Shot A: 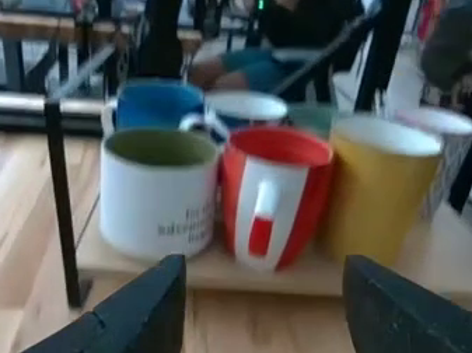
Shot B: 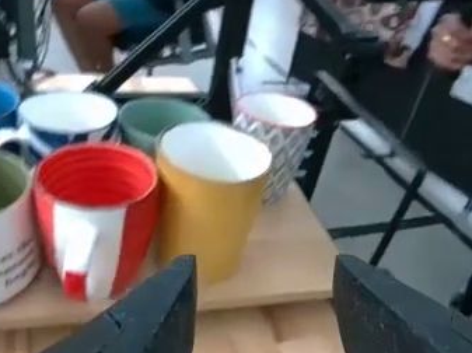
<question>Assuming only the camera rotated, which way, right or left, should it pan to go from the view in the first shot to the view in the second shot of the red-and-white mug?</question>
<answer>Right</answer>
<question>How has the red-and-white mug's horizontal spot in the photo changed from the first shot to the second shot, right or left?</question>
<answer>Left</answer>
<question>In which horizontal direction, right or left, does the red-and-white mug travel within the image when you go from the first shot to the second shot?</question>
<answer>Left</answer>
